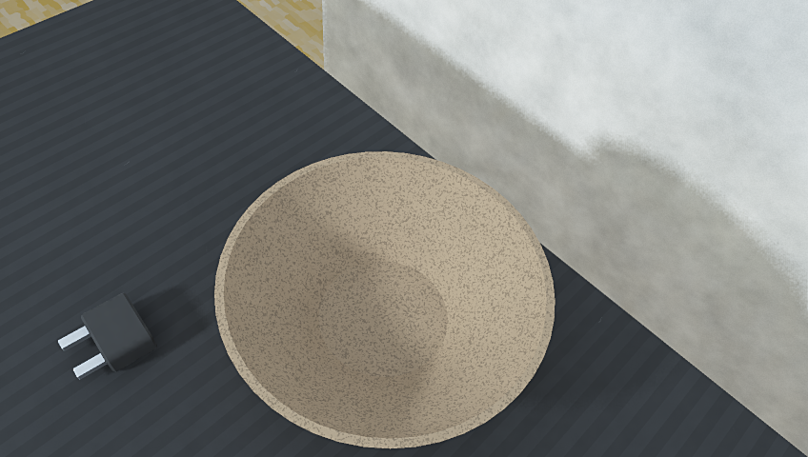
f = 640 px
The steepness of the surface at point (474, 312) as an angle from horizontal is 39°.
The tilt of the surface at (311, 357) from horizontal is 39°.
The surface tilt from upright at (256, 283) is 46°.
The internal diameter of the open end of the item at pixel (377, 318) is 184 mm.
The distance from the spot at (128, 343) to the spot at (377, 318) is 148 mm.
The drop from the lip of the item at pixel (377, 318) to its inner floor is 47 mm.
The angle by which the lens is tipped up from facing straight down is 35°.
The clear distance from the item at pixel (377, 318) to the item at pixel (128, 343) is 58 mm.
